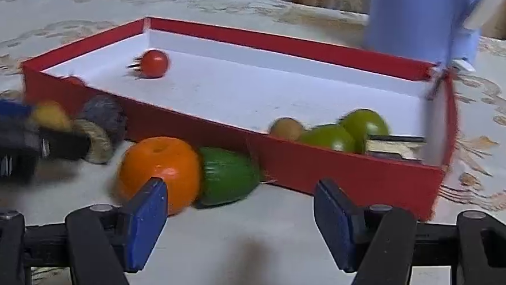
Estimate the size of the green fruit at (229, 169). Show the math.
True size ≈ 2.9 cm
Edge pixels: (227, 204), (231, 150)
Size in the image = √((231 − 227)² + (204 − 150)²) = 54 px
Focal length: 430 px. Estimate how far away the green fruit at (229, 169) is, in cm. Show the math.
Depth = focal length × true size / size in the image = 430 × 2.9 / 54 = 23.1 cm
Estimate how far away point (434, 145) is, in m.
0.275
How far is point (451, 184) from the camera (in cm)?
24.5
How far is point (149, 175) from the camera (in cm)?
19.6
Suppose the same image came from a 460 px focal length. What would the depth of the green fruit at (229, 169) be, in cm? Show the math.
Depth = focal length × true size / size in the image = 460 × 2.9 / 54 = 24.7 cm
